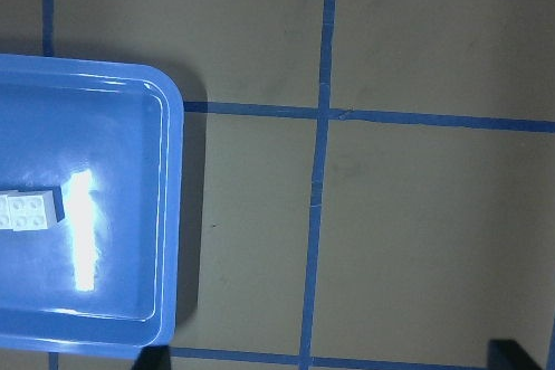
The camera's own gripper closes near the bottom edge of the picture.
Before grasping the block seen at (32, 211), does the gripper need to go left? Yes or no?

Yes.

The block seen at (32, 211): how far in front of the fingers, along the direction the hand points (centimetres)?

30.3 cm.

